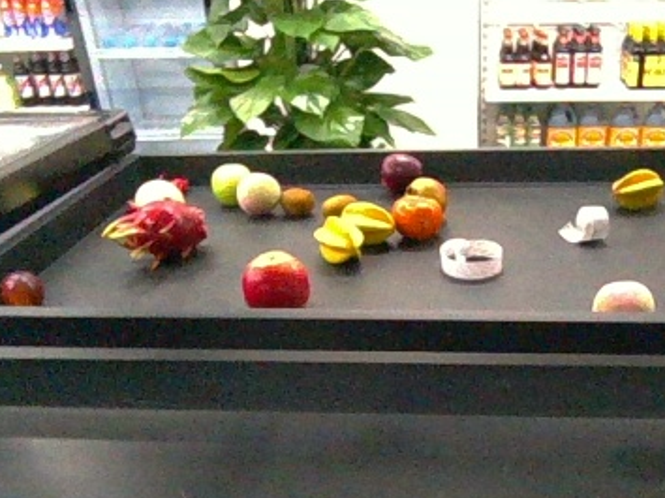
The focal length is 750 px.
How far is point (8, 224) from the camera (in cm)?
129.1
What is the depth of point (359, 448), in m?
0.808
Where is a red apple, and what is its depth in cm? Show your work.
Pixel: (275, 277)
Edge pixels: (243, 279), (309, 279)
Span in pixels = 309 - 243 = 66 px
True span ~ 9.2 cm
Depth = focal length * true span / span in pixels = 750 * 9.2 / 66 = 104.5 cm
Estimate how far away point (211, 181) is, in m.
1.505
